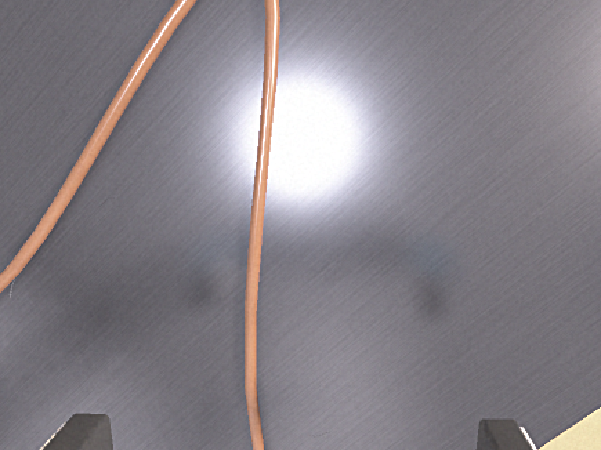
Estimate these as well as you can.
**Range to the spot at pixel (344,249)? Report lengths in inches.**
roughly 6.0 in

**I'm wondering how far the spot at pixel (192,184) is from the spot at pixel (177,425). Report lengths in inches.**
roughly 3.8 in

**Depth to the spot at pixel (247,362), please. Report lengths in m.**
roughly 0.163 m

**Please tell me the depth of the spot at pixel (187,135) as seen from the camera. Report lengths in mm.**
roughly 149 mm

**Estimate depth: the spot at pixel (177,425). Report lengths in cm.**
roughly 17.7 cm

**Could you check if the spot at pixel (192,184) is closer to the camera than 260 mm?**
yep

